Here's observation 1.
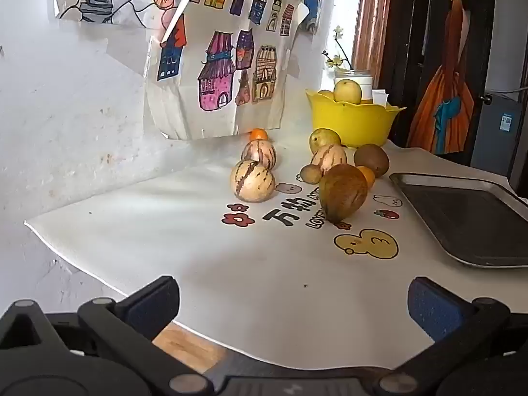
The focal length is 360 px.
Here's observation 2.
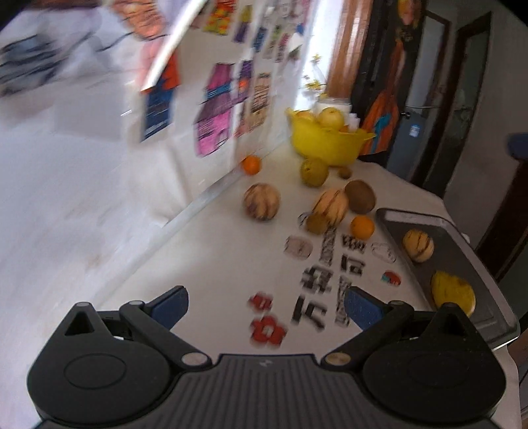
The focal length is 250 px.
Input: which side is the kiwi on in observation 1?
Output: right
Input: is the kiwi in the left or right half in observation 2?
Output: right
